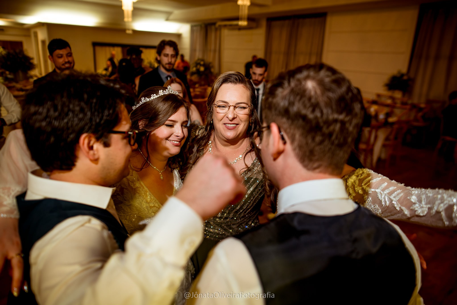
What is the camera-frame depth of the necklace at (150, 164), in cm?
105.0
